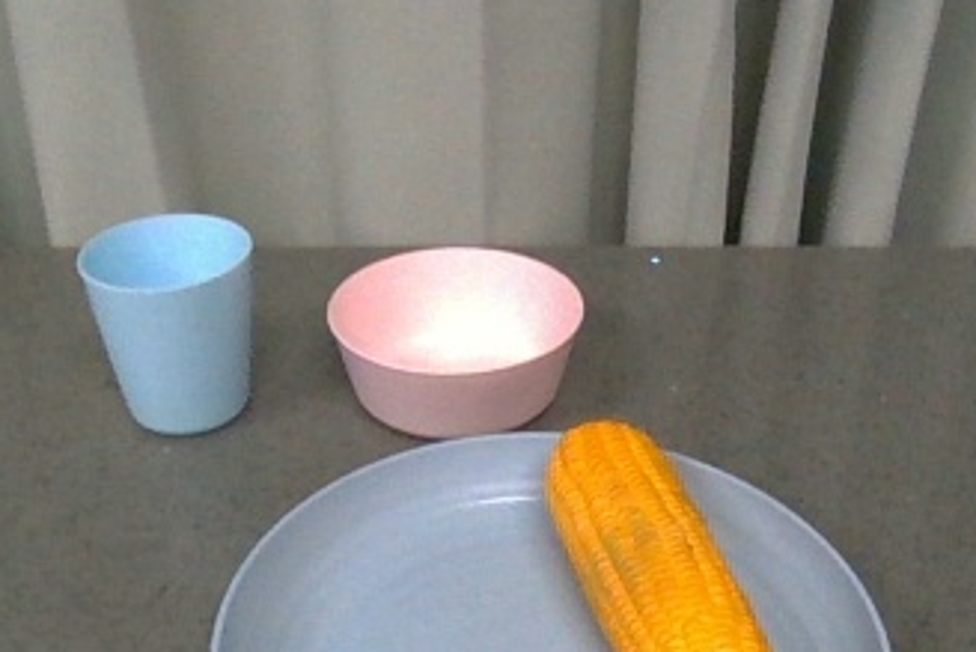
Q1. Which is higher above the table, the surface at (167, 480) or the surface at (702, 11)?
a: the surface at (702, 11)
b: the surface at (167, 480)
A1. a

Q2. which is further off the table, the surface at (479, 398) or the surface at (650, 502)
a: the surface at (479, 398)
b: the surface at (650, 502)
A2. b

